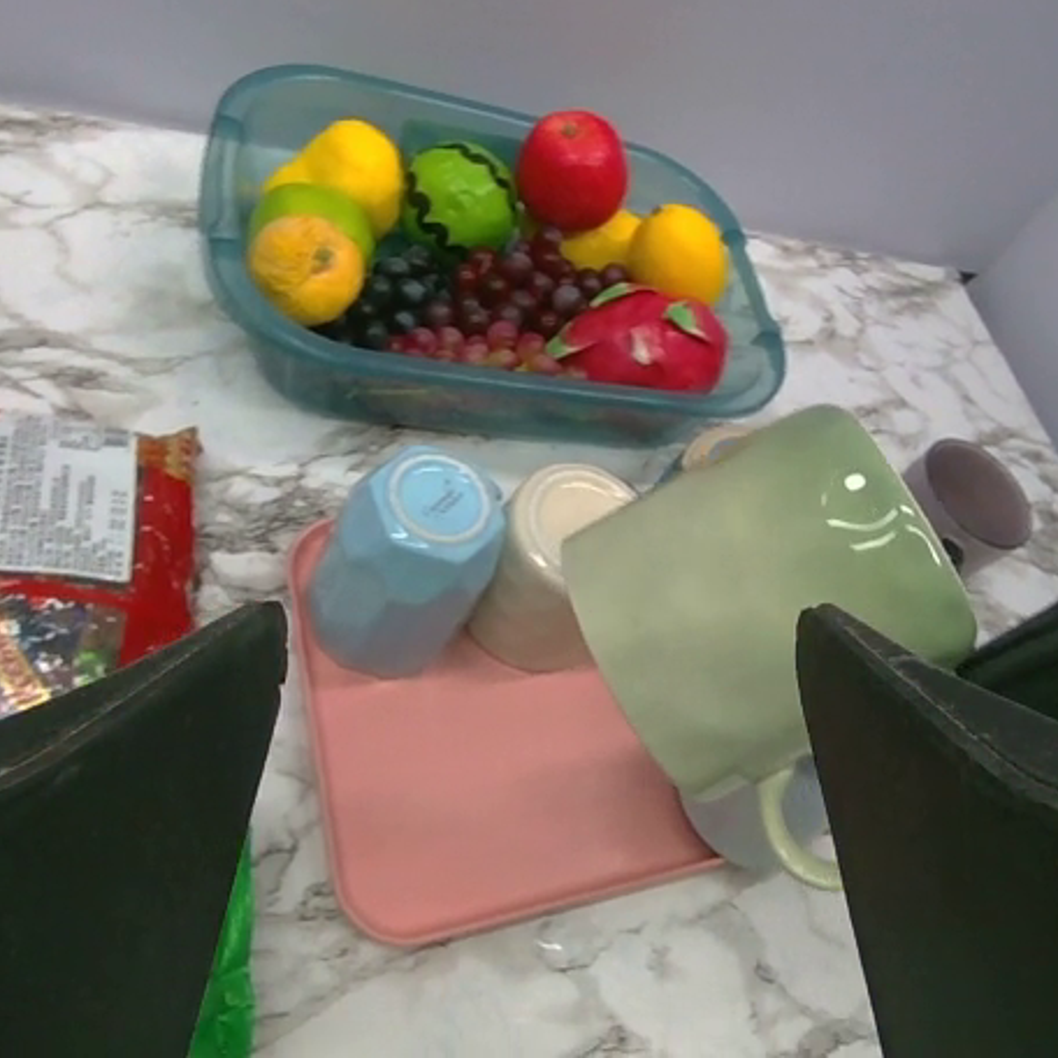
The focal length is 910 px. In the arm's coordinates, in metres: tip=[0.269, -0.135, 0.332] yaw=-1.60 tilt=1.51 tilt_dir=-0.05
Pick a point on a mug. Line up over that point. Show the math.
Mug: at (692, 583)
Where the gripper would land: (267, 961)
Gap right in the image ≈ 0.058 m
Gap up in the image ≈ 0.047 m
Image right, in the arm's axes = (cos(yaw), sin(yaw)) = (cos(-1.60), sin(-1.60)) = (-0.029, -1.000)
Image up, in the arm's axes = (-sin(yaw), cos(yaw)) = (1.000, -0.029)
Move = gap right · image right + gap up · image up = 0.058 · (-0.029, -1.000) + 0.047 · (1.000, -0.029) = (0.045, -0.059) m
Goal = tip + move = (0.269, -0.135) + (0.045, -0.059) = (0.314, -0.194) m
Length of the move = √(0.045² + (-0.059)²) = 0.074 m
Already lined up (within 0.02 m)? 0.074 ≥ 0.02, so no
